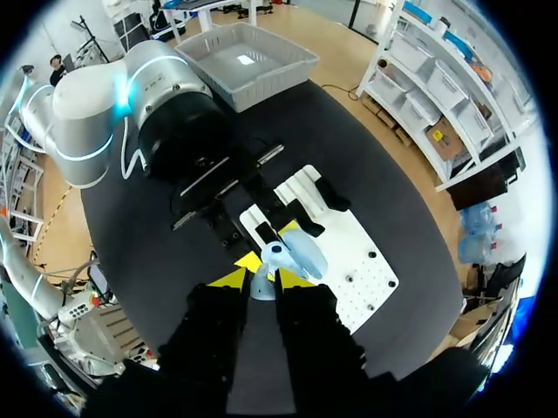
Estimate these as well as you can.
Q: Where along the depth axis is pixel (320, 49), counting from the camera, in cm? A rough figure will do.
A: That's 155 cm.
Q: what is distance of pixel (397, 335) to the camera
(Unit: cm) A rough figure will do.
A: It's about 24 cm away.
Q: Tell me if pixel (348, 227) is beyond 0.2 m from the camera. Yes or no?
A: Yes
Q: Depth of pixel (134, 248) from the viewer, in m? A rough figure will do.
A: 0.28 m.
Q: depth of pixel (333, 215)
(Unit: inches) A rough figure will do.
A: I'd say 12 in.
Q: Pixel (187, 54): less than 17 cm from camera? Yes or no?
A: No
